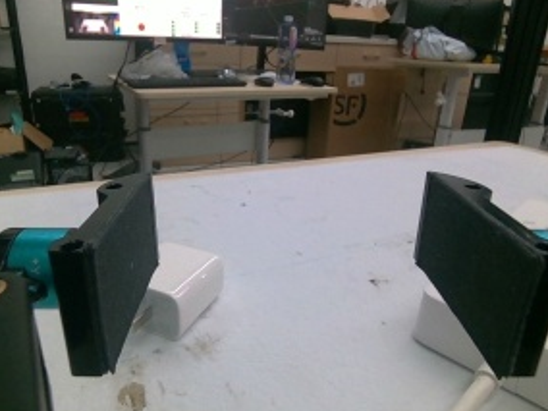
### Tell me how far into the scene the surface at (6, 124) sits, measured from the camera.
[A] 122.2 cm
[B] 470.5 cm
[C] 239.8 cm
[C]

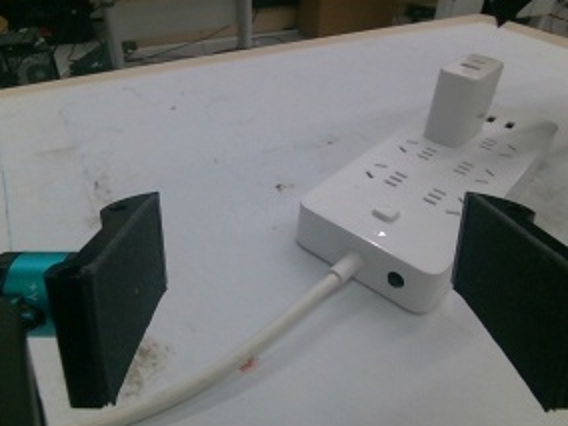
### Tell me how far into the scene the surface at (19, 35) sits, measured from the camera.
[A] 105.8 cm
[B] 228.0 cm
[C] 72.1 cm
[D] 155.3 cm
[D]

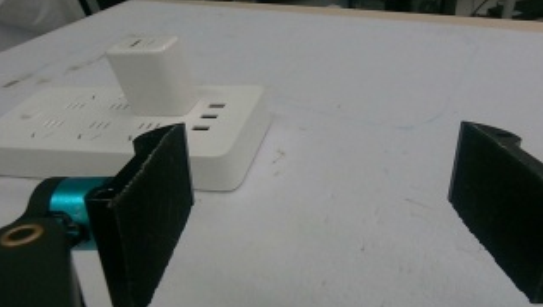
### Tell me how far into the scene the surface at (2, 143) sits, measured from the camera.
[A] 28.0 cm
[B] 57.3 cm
[A]

